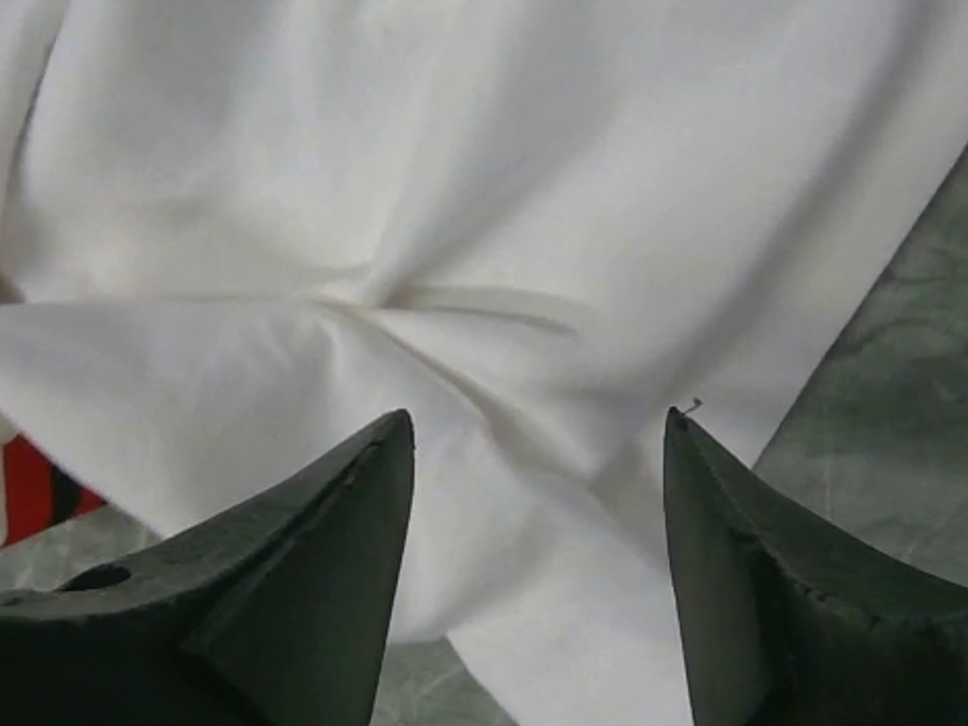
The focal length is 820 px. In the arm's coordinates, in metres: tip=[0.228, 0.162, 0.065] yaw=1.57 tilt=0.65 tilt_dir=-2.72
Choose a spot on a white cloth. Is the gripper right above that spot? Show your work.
White cloth: pixel (531, 146)
Spot straight below the gripper: (609, 351)
Offset right in the image ≈ -0.020 m
Offset up in the image ≈ 0.048 m
Image right, in the arm's axes = (cos(yaw), sin(yaw)) = (cos(1.57), sin(1.57)) = (0.001, 1.000)
Image up, in the arm's axes = (-sin(yaw), cos(yaw)) = (-1.000, 0.001)
Move = offset right · image right + offset up · image up = -0.020 · (0.001, 1.000) + 0.048 · (-1.000, 0.001) = (-0.048, -0.020) m
Goal = tip + move = (0.228, 0.162) + (-0.048, -0.020) = (0.180, 0.142) m
Distance to move = √((-0.048)² + (-0.020)²) = 0.052 m
Lined up (within 0.02 m)? 0.052 ≥ 0.02, so no
